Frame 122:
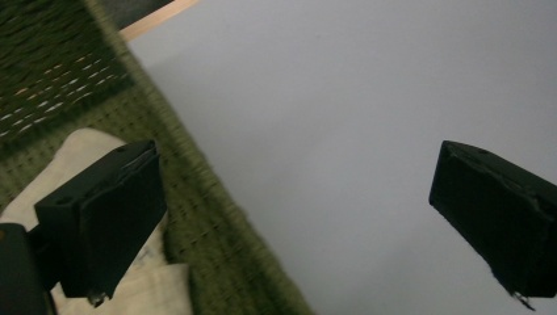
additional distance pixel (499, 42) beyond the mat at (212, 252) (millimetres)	66
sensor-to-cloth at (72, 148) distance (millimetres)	245
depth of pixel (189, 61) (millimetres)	301
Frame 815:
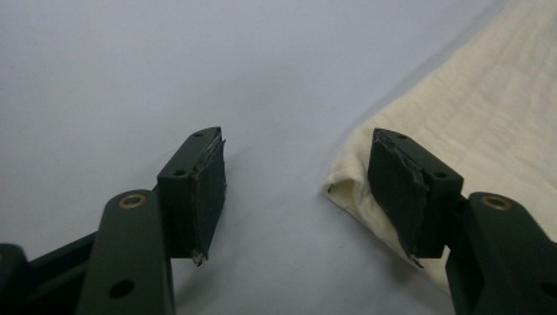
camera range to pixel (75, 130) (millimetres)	117
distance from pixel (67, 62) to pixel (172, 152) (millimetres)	75
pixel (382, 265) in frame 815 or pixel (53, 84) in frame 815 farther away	pixel (53, 84) in frame 815
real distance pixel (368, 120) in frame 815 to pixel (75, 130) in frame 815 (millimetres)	123
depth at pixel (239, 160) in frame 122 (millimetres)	259
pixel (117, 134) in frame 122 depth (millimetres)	269
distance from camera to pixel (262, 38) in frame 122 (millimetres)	308
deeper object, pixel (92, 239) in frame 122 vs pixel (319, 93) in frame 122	pixel (319, 93) in frame 122
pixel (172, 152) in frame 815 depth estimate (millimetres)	114
